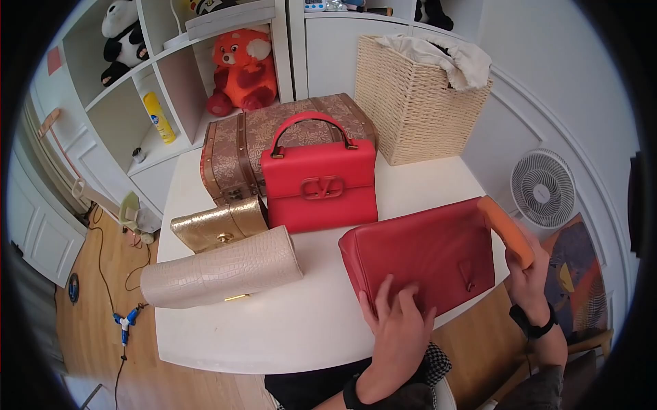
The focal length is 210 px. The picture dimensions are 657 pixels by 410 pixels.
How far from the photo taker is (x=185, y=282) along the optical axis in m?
0.20

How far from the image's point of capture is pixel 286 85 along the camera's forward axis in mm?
538

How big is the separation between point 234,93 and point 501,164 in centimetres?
210.6

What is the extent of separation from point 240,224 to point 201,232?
76 millimetres

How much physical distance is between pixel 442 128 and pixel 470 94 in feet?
0.41

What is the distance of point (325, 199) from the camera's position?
1.191 feet

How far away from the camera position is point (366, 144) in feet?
1.08

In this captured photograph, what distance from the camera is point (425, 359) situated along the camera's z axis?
0.41m

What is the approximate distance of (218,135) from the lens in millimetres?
402

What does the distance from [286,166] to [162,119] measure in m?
0.61

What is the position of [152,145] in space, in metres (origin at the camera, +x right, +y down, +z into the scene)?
(-0.699, -0.237, 0.600)

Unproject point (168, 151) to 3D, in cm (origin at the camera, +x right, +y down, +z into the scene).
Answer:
(-55.4, -18.9, 56.7)

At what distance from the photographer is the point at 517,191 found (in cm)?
62.1

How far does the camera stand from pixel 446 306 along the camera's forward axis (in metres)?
0.29

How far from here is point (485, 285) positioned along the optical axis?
11.51 inches

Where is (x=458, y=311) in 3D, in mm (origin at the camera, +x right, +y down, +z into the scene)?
(272, 220, 324)

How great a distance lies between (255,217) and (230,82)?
0.56 metres

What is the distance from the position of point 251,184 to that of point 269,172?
0.10m
